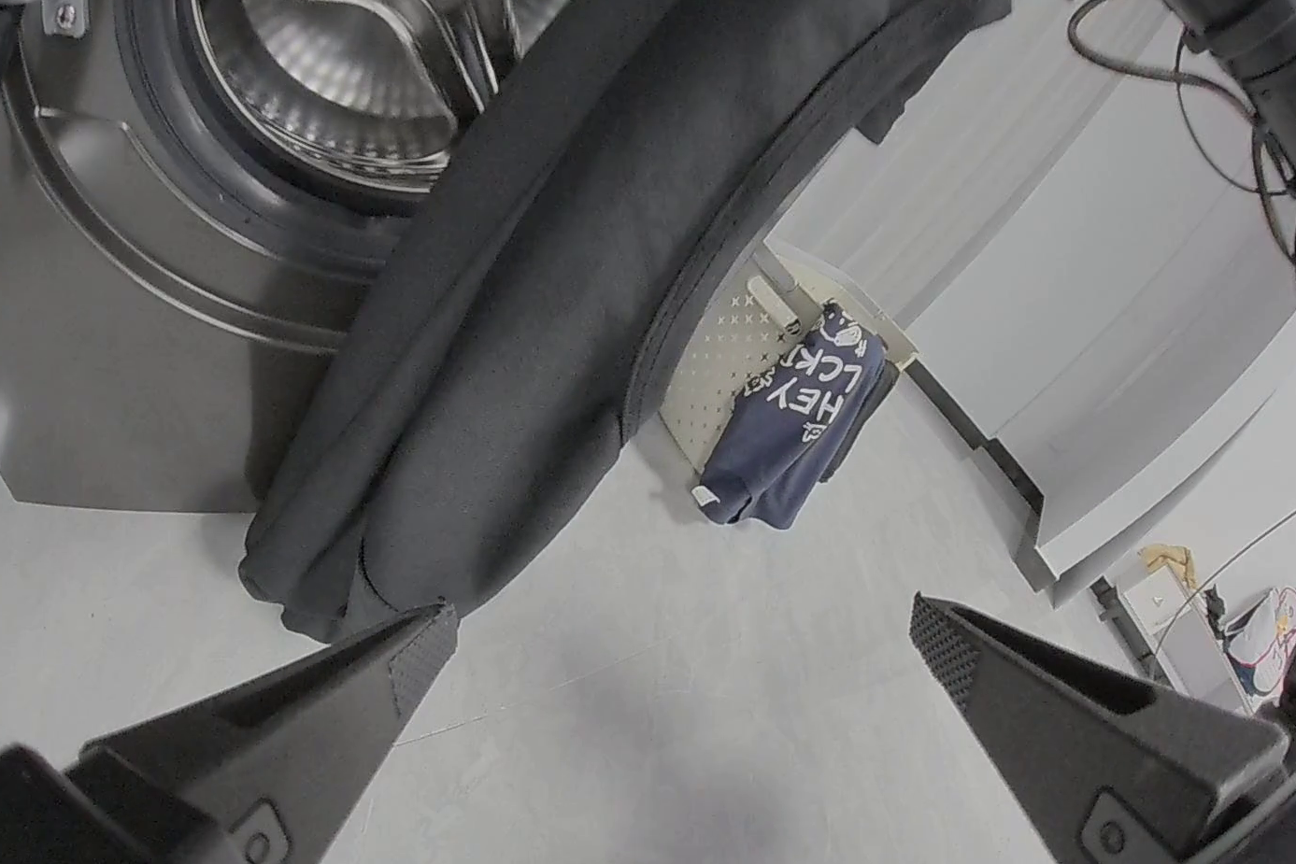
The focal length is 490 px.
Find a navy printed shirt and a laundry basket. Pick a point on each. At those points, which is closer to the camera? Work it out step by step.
Navy printed shirt: pixel (801, 435), depth: about 63.5 cm
Laundry basket: pixel (730, 348), depth: about 73.7 cm
Depths: 63.5 < 73.7
Closer: navy printed shirt
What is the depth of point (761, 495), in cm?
70.3
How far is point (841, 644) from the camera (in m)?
0.69
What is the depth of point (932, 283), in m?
2.22
